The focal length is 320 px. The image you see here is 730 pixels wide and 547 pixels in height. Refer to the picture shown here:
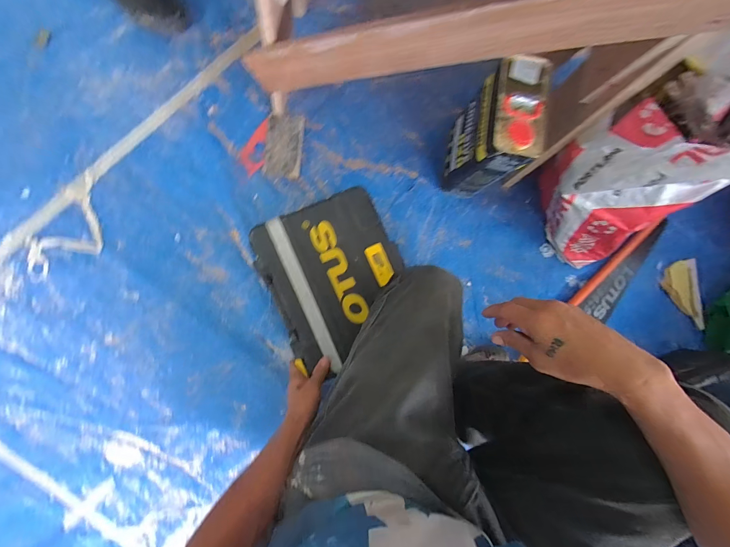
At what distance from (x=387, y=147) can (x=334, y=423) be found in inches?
22.99

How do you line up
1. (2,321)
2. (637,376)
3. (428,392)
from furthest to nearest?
(2,321), (428,392), (637,376)

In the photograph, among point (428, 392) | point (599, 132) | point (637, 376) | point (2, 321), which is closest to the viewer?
point (637, 376)

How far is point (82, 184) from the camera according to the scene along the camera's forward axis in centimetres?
63.5

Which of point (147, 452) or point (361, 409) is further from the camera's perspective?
point (147, 452)

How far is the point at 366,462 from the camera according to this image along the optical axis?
1.266ft

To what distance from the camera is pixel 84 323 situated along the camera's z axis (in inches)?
24.81

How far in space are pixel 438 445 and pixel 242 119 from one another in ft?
2.320

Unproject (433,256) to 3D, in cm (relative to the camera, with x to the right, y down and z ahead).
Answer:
(15.9, -3.8, 73.1)

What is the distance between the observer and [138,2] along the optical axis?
62.9 centimetres

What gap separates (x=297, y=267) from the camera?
594 mm

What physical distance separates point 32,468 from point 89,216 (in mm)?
497

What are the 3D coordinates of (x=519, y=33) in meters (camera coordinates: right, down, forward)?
(0.205, -0.317, 0.417)

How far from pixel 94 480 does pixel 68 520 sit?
0.081 meters

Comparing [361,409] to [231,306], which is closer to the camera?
[361,409]

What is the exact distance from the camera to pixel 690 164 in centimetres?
47.8

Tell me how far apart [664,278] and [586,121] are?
52.7cm

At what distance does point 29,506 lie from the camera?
0.610 metres

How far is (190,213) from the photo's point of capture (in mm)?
661

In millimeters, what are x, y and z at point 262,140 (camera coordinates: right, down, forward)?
(-221, -287, 682)

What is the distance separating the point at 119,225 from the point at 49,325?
23.3 cm

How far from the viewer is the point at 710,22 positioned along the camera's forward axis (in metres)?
0.358
